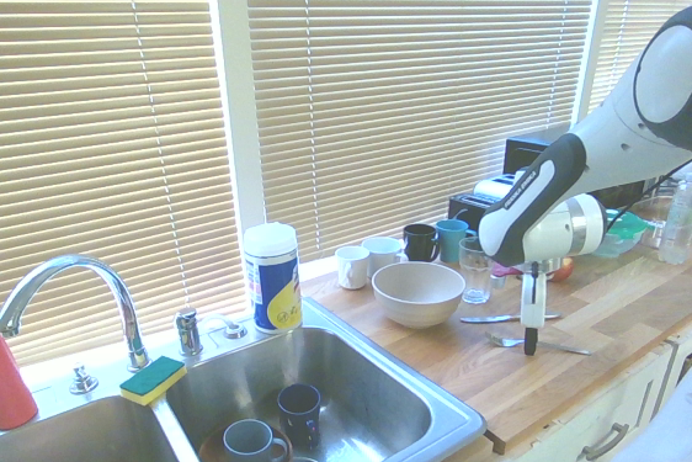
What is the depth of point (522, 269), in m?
0.834
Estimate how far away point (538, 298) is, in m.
0.785
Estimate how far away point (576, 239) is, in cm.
70.1
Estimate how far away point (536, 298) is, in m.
0.787
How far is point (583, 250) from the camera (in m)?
0.715
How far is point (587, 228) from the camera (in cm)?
69.6
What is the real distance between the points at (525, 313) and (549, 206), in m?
0.247
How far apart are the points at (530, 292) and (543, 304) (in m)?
0.028
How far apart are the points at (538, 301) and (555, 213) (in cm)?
15.9
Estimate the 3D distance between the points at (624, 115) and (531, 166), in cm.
13.3
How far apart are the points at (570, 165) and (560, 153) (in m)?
0.020
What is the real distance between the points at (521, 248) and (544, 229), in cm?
4.2
